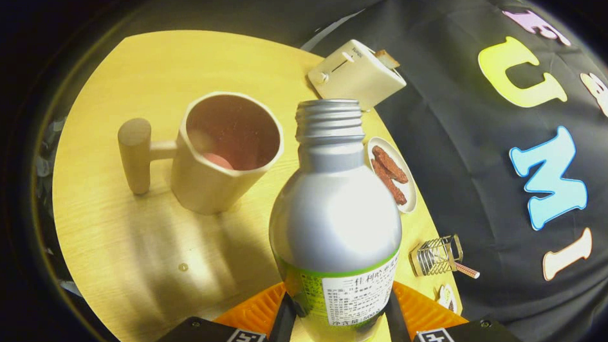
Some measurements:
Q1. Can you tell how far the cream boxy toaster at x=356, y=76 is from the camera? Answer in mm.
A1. That's 379 millimetres.

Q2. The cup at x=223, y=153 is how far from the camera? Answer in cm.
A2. Maybe 23.5 centimetres.

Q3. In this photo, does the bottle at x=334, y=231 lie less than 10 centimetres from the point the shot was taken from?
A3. Yes

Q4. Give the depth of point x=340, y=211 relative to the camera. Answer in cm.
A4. Maybe 7.1 centimetres.

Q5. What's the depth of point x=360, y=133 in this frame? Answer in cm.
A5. Its depth is about 8.0 centimetres.

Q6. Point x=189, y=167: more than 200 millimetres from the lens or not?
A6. No

